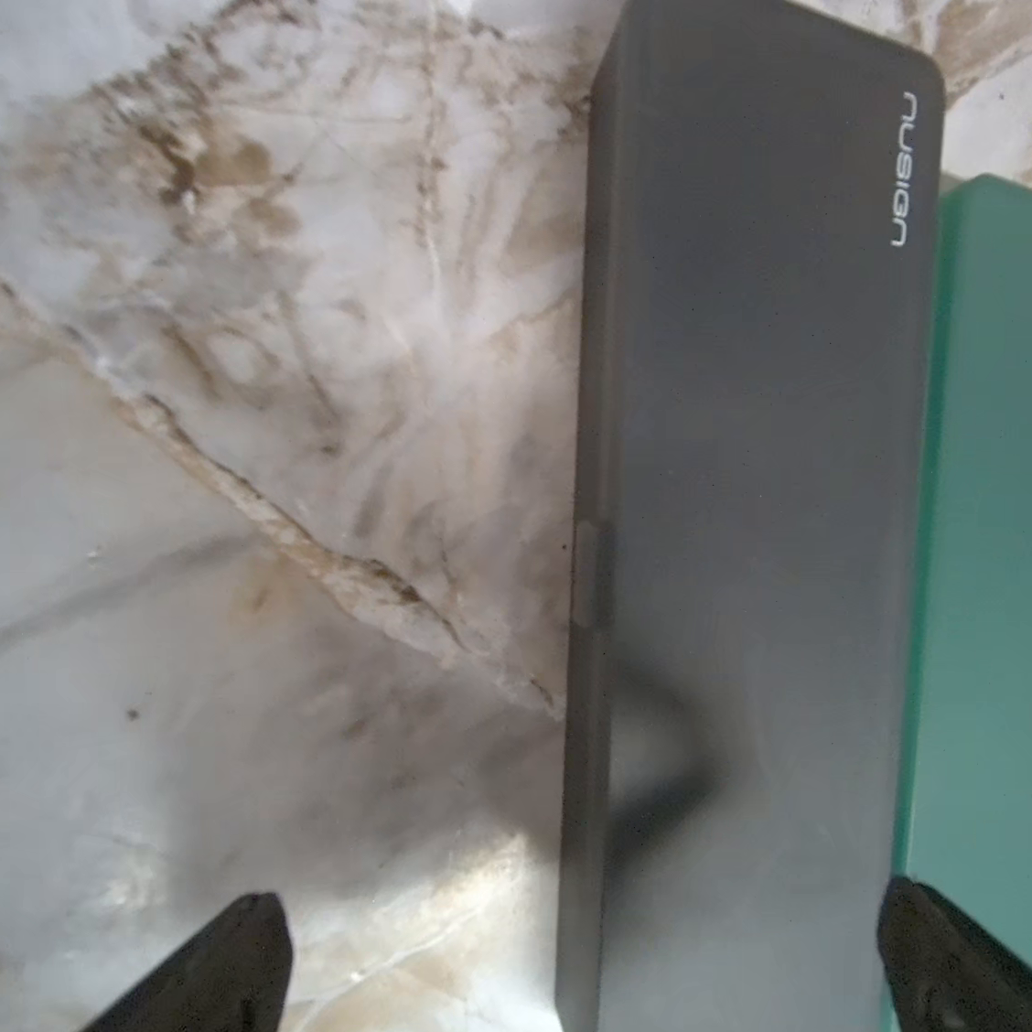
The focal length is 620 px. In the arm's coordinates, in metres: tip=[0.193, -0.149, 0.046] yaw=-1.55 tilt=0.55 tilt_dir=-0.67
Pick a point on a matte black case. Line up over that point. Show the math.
Matte black case: at (757, 295)
Going straight down, the gripper lands at: (522, 816)
Offset right in the picture ~ 0.036 m
Offset up in the picture ~ 0.095 m
Picture right, in the arm's axes = (cos(yaw), sin(yaw)) = (cos(-1.55), sin(-1.55)) = (0.021, -1.000)
Picture up, in the arm's axes = (-sin(yaw), cos(yaw)) = (1.000, 0.021)
Move = offset right * picture right + offset up * picture up = 0.036 * (0.021, -1.000) + 0.095 * (1.000, 0.021) = (0.096, -0.034) m
Goal = tip + move = (0.193, -0.149) + (0.096, -0.034) = (0.289, -0.183) m
Distance to move = sqrt(0.096**2 + (-0.034)**2) = 0.102 m
Lined up before moving (within 0.02 m)? 0.102 >= 0.02, so no
